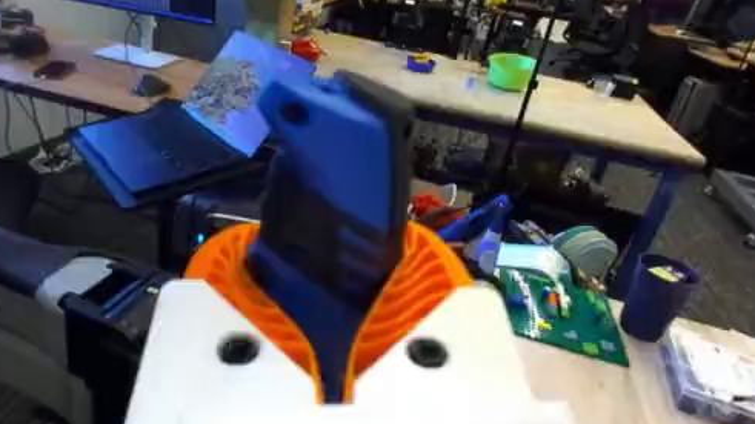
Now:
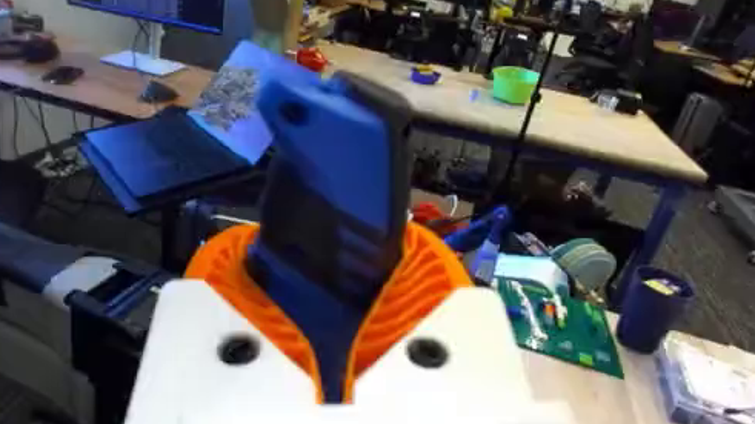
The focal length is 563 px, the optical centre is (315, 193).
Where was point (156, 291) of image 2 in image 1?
[154, 292]
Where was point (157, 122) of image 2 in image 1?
[151, 115]
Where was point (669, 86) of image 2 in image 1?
[664, 70]
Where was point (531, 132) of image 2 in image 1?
[528, 119]
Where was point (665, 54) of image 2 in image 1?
[659, 38]
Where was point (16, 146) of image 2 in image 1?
[8, 143]
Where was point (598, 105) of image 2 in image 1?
[595, 90]
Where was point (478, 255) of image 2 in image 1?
[480, 245]
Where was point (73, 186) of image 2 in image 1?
[68, 182]
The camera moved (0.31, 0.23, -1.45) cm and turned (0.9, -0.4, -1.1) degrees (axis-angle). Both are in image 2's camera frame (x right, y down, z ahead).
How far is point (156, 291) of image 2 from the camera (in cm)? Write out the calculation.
Same point in image 1: (154, 292)
Lens distortion: small
Without the rotation = (154, 292) rotated by (-0.9, 0.4, 1.1) degrees = (156, 298)
Disparity in y = 298 - 291 = 7 px, too small to triangulate
Estimated depth ≈ 41.3 cm
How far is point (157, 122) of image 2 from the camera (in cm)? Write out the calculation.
Same point in image 1: (151, 115)
Lens distortion: small
Without the rotation = (151, 115) rotated by (-0.9, 0.4, 1.1) degrees = (157, 121)
Disparity in y = 121 - 122 = -1 px, too small to triangulate
Estimated depth ≈ 125.7 cm
